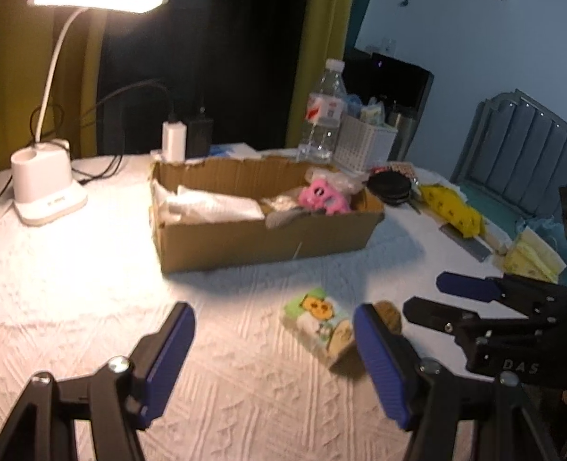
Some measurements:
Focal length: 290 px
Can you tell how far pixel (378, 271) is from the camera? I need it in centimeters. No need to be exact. About 34 cm.
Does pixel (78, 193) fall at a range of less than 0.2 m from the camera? No.
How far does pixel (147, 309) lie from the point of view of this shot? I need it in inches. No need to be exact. About 9 in.
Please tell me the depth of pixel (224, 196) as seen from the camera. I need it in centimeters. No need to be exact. About 34 cm.
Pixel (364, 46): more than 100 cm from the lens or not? Yes.
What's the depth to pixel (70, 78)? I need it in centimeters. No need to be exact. About 39 cm.
